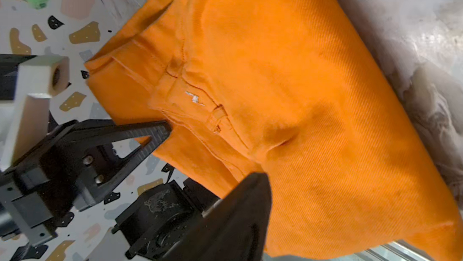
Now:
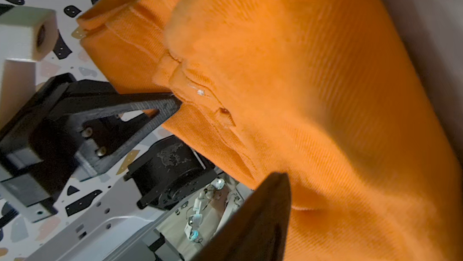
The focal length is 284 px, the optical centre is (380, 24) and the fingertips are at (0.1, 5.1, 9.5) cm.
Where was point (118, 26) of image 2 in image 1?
[123, 56]
